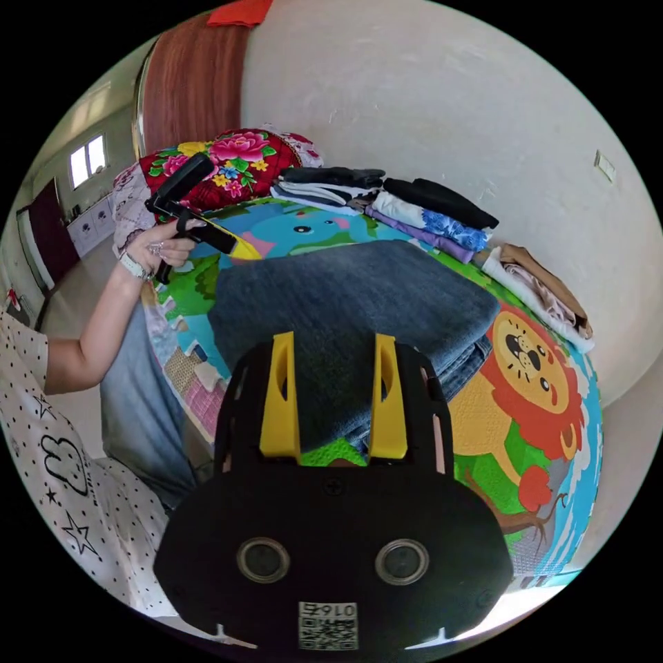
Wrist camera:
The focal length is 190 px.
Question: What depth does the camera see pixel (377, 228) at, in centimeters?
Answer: I'd estimate 68.1 centimeters.

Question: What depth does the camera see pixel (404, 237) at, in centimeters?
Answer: I'd estimate 66.0 centimeters.

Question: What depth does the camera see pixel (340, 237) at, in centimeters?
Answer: I'd estimate 59.9 centimeters.

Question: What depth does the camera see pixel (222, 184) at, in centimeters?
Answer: I'd estimate 63.5 centimeters.

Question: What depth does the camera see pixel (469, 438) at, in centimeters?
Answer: I'd estimate 23.7 centimeters.

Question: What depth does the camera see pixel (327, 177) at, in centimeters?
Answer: I'd estimate 66.0 centimeters.

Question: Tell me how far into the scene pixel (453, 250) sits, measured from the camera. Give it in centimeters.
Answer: Somewhere near 59.3 centimeters.

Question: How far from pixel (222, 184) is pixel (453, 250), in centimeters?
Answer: I get 103.6 centimeters.

